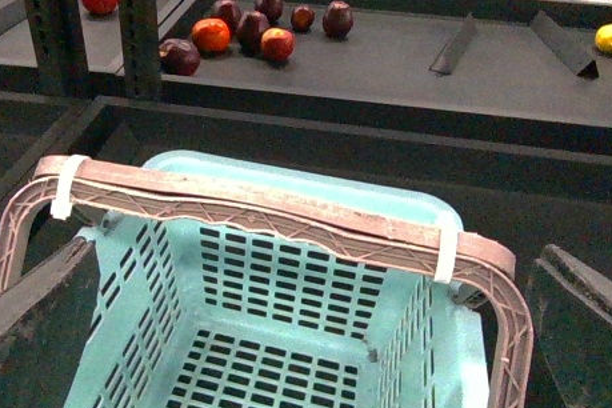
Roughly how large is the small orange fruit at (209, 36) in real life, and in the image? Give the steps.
True size ≈ 8.9 cm
Opposite edges: (191, 36), (230, 36)
Apparent size = 230 - 191 = 39 px
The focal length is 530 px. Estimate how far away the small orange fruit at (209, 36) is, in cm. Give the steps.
Distance from the camera = focal length * true size / apparent size = 530 * 8.9 / 39 = 120.9 cm
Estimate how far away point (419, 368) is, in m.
0.393
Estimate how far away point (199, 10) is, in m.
1.390
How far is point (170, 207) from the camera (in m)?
0.274
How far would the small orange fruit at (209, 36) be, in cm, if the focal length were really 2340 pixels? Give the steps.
Distance from the camera = focal length * true size / apparent size = 2340 * 8.9 / 39 = 534.0 cm
